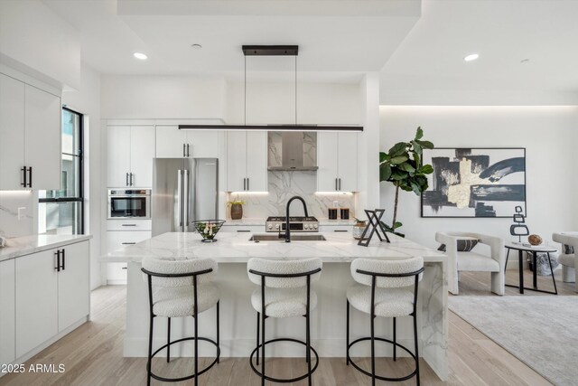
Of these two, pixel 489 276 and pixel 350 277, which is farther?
pixel 489 276

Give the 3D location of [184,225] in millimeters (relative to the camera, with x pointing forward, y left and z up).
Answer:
(4125, 1589, -495)

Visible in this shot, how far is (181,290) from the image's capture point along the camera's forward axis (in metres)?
2.04

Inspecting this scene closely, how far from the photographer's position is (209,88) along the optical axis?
4.23m

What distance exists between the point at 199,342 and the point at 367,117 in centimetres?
357

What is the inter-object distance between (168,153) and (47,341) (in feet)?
8.69

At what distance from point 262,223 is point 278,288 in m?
2.29

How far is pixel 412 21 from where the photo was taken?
2352mm

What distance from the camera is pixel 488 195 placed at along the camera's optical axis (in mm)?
5000

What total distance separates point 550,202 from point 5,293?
766cm

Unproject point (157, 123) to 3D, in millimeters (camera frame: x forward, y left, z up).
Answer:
(4207, 2041, 1080)

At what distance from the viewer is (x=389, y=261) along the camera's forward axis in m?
1.84

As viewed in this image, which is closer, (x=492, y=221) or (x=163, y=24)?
(x=163, y=24)

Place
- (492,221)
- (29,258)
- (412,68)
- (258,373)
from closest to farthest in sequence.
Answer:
(258,373), (29,258), (412,68), (492,221)

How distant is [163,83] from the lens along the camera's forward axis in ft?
13.8

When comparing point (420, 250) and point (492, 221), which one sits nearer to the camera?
point (420, 250)

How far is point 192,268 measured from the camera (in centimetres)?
183

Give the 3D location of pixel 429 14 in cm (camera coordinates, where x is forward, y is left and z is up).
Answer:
(279, -145, 183)

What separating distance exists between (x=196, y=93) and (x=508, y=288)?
5.57 m

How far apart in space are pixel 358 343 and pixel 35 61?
3.89 metres

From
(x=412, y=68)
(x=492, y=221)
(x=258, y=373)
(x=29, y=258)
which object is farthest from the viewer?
(x=492, y=221)

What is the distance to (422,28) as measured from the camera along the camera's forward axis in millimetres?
3025

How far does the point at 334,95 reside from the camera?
4.60 metres
